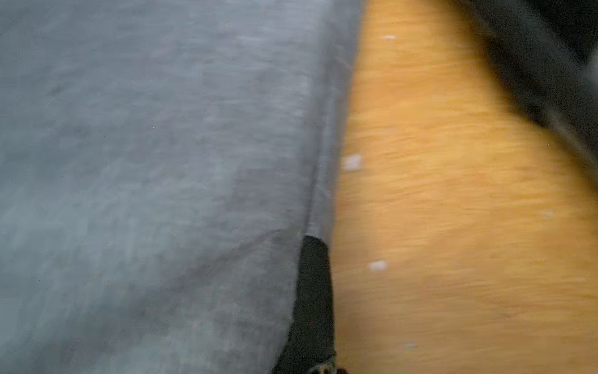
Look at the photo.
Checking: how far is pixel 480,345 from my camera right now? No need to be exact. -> 4 inches
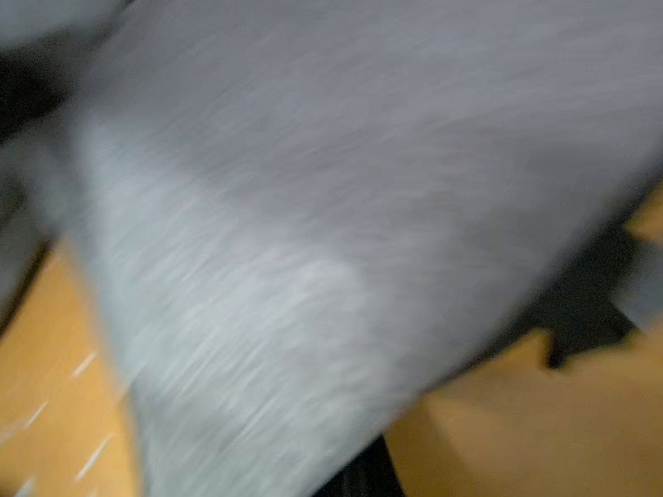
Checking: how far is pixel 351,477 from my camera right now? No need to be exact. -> 3 inches
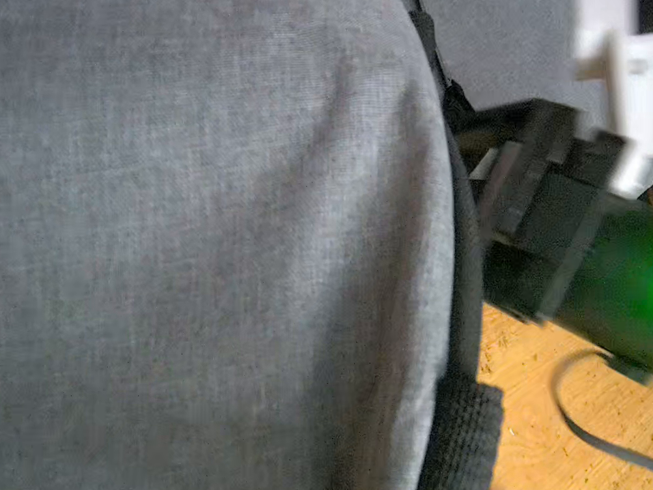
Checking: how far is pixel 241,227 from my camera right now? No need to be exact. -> 4 inches
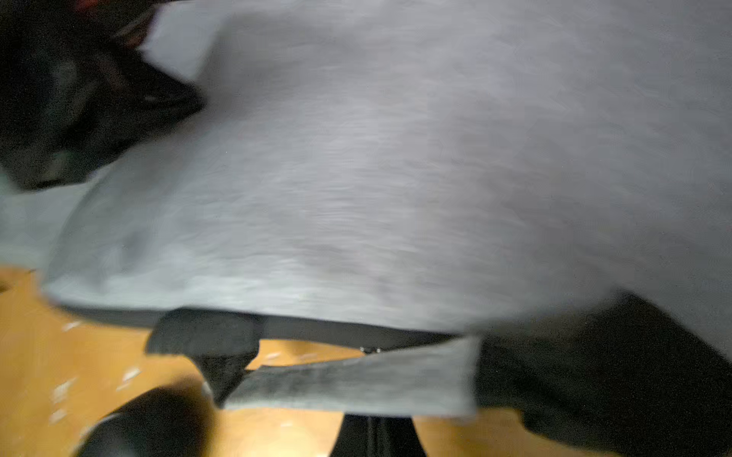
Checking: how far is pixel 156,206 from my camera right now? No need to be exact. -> 5 inches
